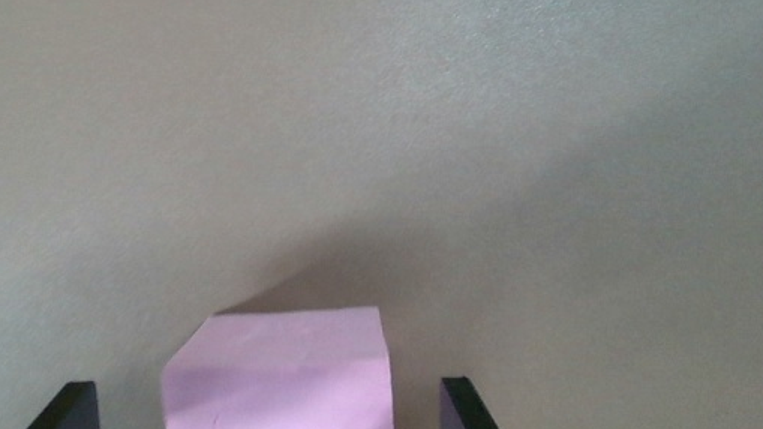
What left-right and up-down translation of the end effector aligns it with the pink block, leaving depth alone? Measure in mm. No need to be exact.

2 mm right / 0 mm down

How far is the pink block from where the picture was taken? Measure in mm. No need to be exact.

approx. 157 mm

